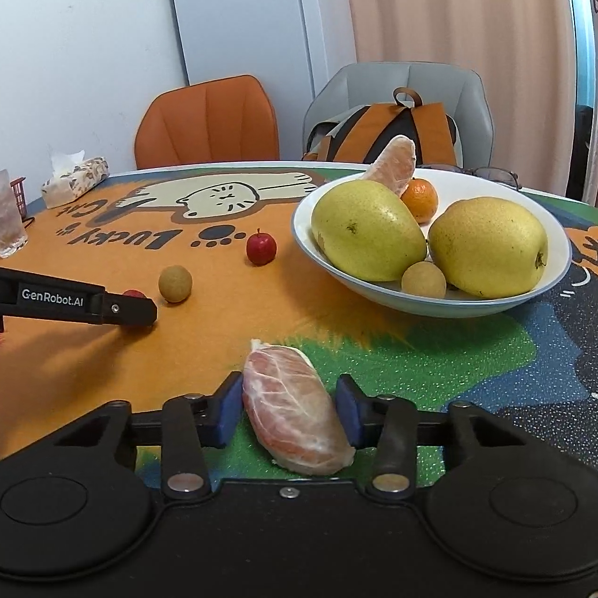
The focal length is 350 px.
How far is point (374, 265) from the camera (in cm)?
19.9
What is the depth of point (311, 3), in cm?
76.8
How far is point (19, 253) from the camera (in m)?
0.409
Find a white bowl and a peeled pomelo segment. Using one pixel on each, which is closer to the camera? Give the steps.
White bowl: at (557, 274), depth ≈ 15.8 cm
Peeled pomelo segment: at (292, 409), depth ≈ 12.1 cm
Compare the depths: 12.1 < 15.8
Closer: peeled pomelo segment
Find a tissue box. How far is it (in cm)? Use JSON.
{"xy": [75, 180], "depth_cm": 55.1}
